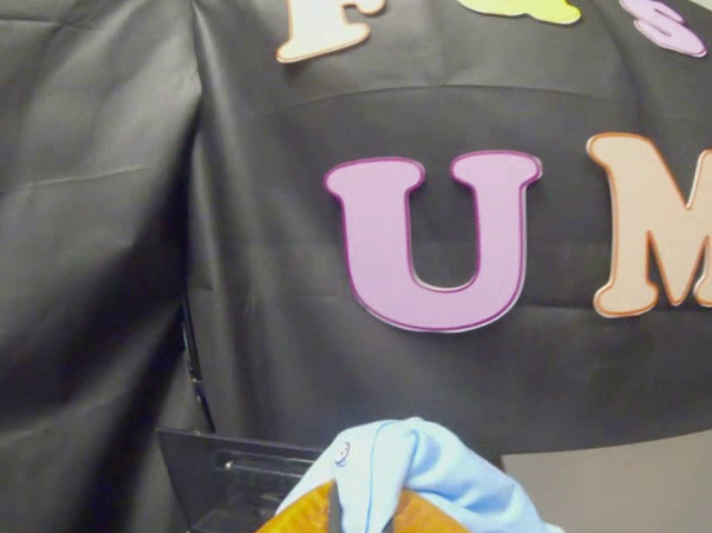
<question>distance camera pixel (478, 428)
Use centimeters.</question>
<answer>53.9 centimeters.</answer>
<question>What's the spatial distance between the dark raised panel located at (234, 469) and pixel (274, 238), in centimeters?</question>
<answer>40.8 centimeters.</answer>
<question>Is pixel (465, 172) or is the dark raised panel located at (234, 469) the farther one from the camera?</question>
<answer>Pixel (465, 172).</answer>
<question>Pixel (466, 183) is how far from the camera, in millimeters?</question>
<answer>521 millimeters.</answer>
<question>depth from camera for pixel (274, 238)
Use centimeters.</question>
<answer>62.2 centimeters.</answer>
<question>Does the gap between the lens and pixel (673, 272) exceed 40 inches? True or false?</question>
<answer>False.</answer>
